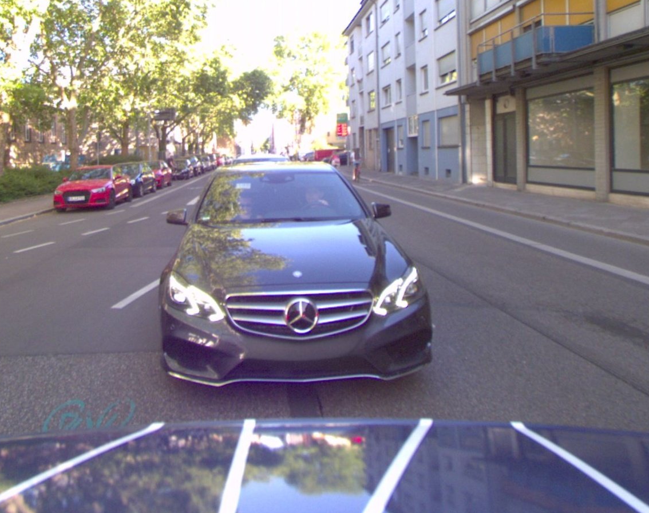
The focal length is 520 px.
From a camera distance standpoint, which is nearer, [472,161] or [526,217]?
[526,217]

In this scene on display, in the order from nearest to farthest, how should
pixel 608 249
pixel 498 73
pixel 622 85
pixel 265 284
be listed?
1. pixel 265 284
2. pixel 608 249
3. pixel 622 85
4. pixel 498 73

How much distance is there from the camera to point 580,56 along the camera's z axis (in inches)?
500

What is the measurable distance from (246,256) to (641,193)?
39.4ft

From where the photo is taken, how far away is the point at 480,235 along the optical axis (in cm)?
1097

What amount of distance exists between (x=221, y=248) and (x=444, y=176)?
21793 mm

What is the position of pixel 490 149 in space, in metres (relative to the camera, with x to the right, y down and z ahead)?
(5.94, -4.06, 19.93)

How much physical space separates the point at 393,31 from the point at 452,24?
10.2 metres

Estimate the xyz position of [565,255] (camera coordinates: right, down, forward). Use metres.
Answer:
(3.75, -0.12, 9.17)

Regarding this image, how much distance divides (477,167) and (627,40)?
1057cm

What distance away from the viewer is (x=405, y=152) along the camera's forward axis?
3084cm

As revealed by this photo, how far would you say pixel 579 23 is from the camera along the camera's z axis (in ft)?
46.4

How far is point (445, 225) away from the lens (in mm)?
12298

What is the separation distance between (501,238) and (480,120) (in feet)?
39.6

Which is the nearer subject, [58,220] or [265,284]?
[265,284]

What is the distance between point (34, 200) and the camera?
18.6m

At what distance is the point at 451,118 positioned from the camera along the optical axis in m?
23.6

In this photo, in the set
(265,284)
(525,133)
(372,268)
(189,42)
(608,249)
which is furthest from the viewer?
(189,42)

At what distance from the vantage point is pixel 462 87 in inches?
853

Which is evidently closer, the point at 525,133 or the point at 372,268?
the point at 372,268

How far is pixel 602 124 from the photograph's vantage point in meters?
13.7

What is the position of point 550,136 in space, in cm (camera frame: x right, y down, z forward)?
(710, -397, 1756)

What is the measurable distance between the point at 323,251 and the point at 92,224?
1092cm
